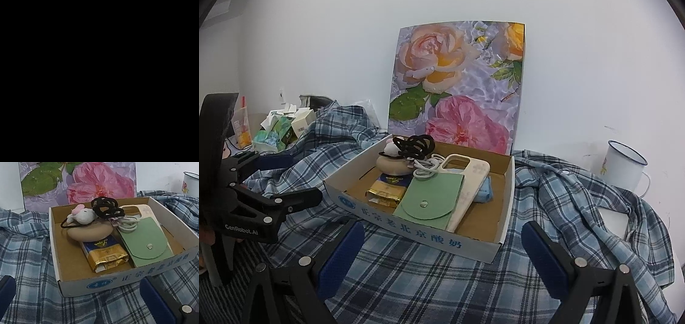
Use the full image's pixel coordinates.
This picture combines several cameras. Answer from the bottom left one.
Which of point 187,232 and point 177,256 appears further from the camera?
point 187,232

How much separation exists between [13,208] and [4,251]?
0.712 ft

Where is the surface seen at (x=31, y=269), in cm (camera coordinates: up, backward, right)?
(-4.3, -21.4, -10.5)

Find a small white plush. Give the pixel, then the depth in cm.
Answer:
(83, 215), 22.7 cm

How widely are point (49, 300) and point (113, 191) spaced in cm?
30.0

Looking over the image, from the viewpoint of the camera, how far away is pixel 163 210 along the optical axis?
0.999 feet

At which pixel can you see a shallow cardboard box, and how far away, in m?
(127, 278), 0.184 m

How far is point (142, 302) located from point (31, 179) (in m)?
0.335

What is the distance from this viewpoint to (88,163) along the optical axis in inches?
12.66

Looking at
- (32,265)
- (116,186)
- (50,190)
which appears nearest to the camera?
(32,265)

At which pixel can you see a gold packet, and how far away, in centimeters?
[107,256], 21.5 centimeters

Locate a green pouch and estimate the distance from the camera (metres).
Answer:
[146,244], 0.227 metres

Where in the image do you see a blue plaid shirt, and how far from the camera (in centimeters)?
(20, 264), 21.9 centimeters

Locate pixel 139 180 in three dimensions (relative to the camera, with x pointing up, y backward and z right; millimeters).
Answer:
(206, -464, 142)

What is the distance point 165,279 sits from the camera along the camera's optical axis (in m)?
0.209

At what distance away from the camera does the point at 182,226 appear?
258 mm

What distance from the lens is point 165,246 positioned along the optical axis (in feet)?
0.738

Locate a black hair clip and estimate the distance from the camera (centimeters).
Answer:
(105,208), 24.3 centimeters

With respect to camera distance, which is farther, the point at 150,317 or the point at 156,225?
the point at 156,225

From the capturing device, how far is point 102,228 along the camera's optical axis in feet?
0.759

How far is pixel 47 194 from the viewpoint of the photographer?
328 millimetres

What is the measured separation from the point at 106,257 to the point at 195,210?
286 mm

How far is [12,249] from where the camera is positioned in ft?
0.780
